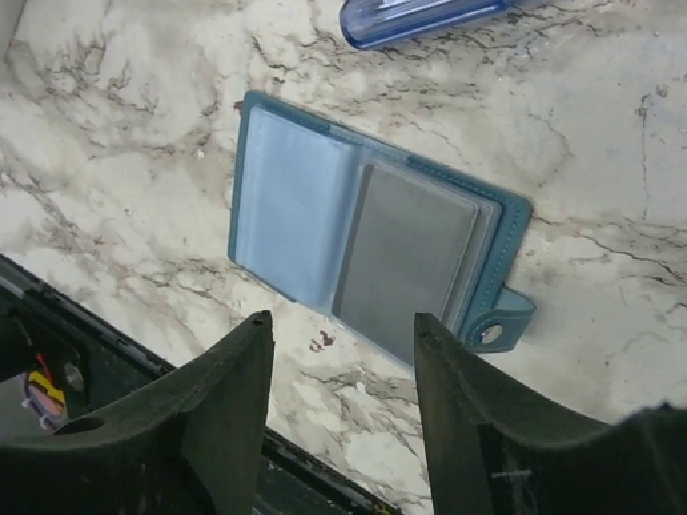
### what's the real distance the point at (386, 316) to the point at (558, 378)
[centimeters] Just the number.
8.2

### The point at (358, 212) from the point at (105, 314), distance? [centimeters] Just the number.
29.6

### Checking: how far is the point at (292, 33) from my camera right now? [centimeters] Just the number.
25.0

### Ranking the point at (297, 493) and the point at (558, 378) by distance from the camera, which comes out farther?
point at (297, 493)

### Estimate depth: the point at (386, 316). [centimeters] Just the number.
25.3

